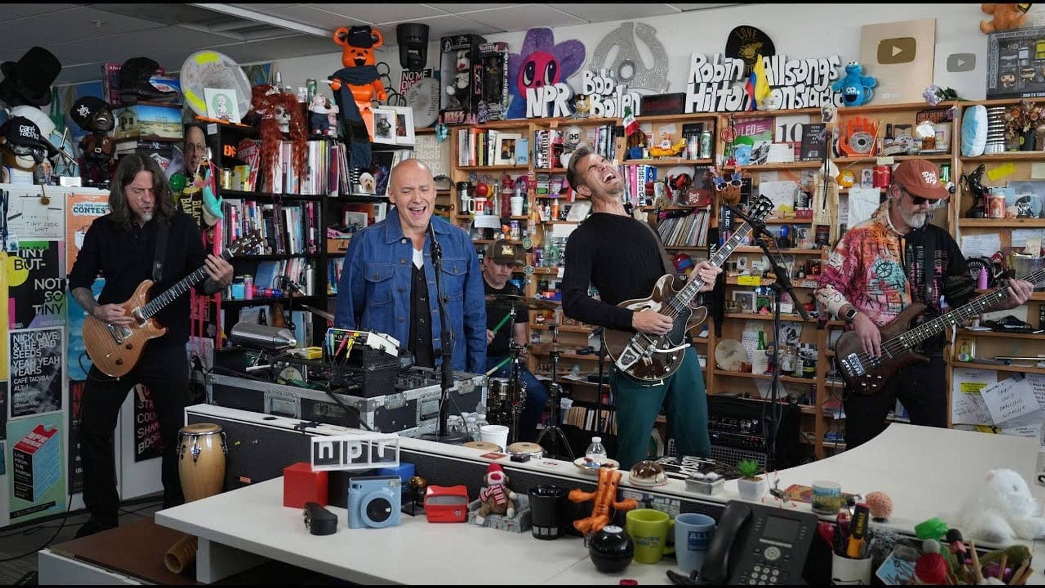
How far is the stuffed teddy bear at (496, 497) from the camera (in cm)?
210.0
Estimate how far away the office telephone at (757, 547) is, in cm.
175.7
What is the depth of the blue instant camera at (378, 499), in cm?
209.6
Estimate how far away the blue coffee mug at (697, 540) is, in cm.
183.5
